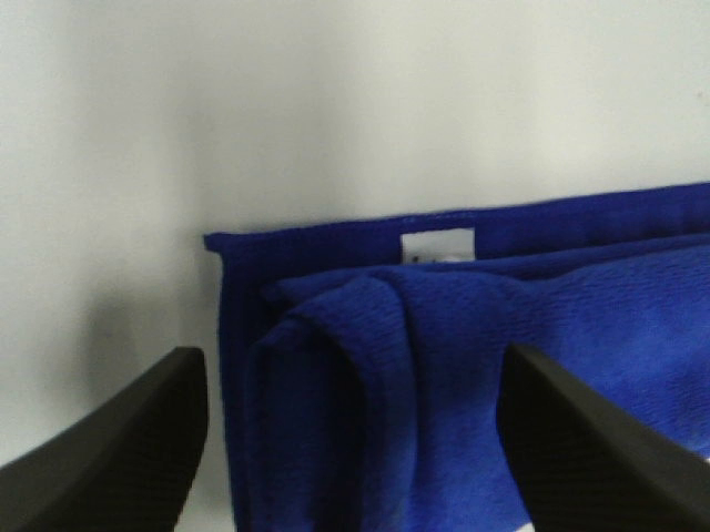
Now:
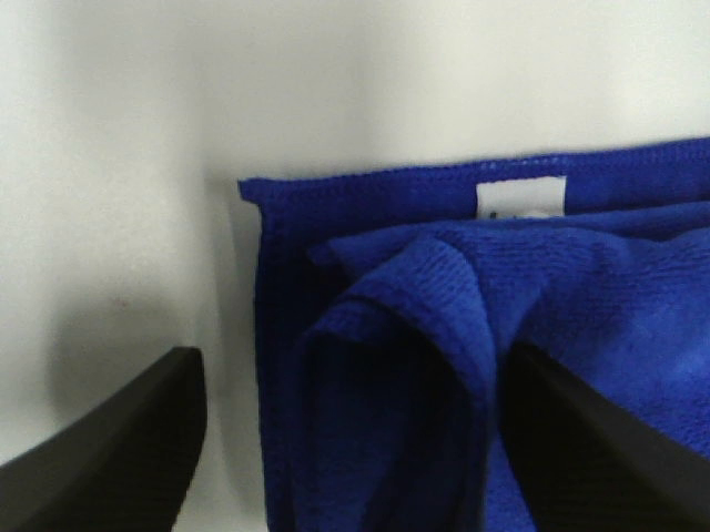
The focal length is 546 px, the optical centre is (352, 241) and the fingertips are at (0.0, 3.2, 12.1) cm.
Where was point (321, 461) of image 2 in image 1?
[271, 463]
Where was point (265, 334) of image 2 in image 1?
[227, 360]
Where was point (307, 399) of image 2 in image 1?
[260, 412]
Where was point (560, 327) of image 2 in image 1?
[465, 349]
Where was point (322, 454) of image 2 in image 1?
[274, 454]
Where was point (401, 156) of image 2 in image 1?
[340, 213]
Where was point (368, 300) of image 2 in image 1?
[306, 325]
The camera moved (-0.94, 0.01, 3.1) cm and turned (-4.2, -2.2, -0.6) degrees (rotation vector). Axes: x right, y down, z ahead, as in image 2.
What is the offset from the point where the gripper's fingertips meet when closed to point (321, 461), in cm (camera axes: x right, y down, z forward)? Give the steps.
In image 1: (271, 463)
Lens distortion: small
With the camera's turn undone = (271, 463) rotated by (4.2, 2.2, 0.6) degrees = (292, 416)
Parallax in y = 416 - 461 = -45 px
Pixels from centre = 416 - 241 = 175 px
Depth = (focal length * move down - pixels from centre * move ahead) / parallax = (546 * 0.01 - 175 * 3.1) / (-45) = (5.46 - 542.5) / (-45) = -537.04 / (-45) = 11.9 cm
Right of the camera = (x - centre x) * depth / focal length = (321 - 352) * 11.9 / 546 = -0.7 cm
Down from the camera = (y - centre y) * depth / focal length = (461 - 241) * 11.9 / 546 = 4.8 cm
From the fingertips = (right, down, depth) - fingertips = (-0.7, 4.8, 11.9) - (0.0, 3.2, 12.1) = (-0.7, 1.6, -0.2) cm
Would closing now pinch that exact spot? maybe
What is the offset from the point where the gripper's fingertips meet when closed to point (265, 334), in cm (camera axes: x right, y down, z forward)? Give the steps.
In image 1: (227, 360)
Lens distortion: small
With the camera's turn undone = (227, 360) rotated by (4.2, 2.2, 0.6) degrees = (249, 317)
Parallax in y = 317 - 334 = -17 px
Pixels from centre = 317 - 241 = 76 px
Depth = (focal length * move down - pixels from centre * move ahead) / parallax = (546 * 0.01 - 76 * 3.1) / (-17) = (5.46 - 235.6) / (-17) = -230.14 / (-17) = 13.5 cm
Right of the camera = (x - centre x) * depth / focal length = (265 - 352) * 13.5 / 546 = -2.2 cm
Down from the camera = (y - centre y) * depth / focal length = (334 - 241) * 13.5 / 546 = 2.3 cm
From the fingertips = (right, down, depth) - fingertips = (-2.2, 2.3, 13.5) - (0.0, 3.2, 12.1) = (-2.2, -0.9, 1.4) cm
Would closing now pinch that exact spot? no
